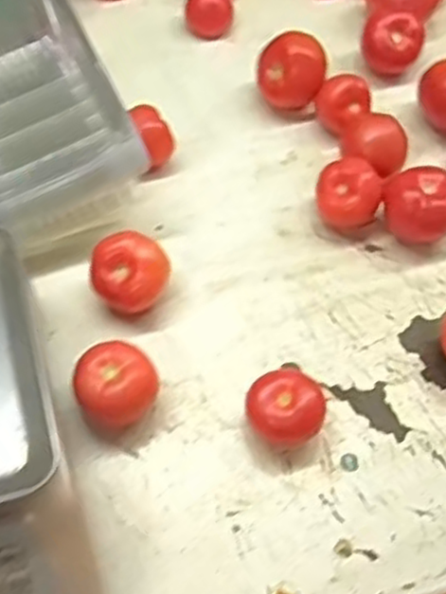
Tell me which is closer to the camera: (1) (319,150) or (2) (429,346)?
(2) (429,346)

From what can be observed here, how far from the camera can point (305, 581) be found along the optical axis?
0.566 metres

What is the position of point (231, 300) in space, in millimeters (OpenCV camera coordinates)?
(8, 4, 717)

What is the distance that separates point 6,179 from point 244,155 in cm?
26.4

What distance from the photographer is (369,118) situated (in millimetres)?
784

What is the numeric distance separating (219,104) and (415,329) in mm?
365

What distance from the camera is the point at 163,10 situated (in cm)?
96.6

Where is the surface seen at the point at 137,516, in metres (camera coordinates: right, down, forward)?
(-0.072, 0.185, 0.596)

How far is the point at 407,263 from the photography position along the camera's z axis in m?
0.745

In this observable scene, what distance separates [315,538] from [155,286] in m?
0.271

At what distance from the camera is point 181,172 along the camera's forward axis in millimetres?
818

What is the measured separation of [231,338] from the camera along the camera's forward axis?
27.31 inches

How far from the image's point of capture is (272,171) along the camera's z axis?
0.822 m

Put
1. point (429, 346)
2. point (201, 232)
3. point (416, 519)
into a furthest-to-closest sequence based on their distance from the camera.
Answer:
point (201, 232), point (429, 346), point (416, 519)

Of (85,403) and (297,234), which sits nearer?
(85,403)

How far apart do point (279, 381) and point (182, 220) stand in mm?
242

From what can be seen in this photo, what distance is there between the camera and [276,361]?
680 mm

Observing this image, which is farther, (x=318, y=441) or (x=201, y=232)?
(x=201, y=232)

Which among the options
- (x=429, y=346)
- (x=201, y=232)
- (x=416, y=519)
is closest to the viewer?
(x=416, y=519)

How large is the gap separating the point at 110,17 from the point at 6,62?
0.182 metres

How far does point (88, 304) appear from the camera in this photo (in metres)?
0.700

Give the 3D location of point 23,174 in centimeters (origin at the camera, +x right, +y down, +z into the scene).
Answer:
(-20.5, -12.5, 75.4)

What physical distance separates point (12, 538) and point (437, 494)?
1.150ft
